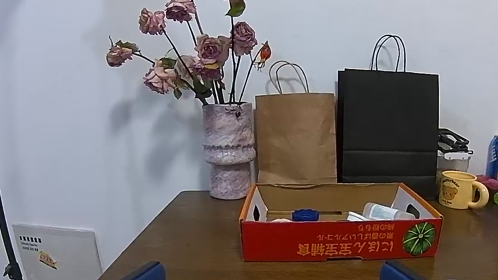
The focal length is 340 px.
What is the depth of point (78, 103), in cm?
92.4
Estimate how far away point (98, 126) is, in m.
0.940
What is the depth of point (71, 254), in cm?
104.6
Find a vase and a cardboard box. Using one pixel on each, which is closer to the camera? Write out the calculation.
Vase: at (228, 145), depth ≈ 81.0 cm
Cardboard box: at (329, 238), depth ≈ 51.5 cm
Comparison: 51.5 < 81.0
Answer: cardboard box
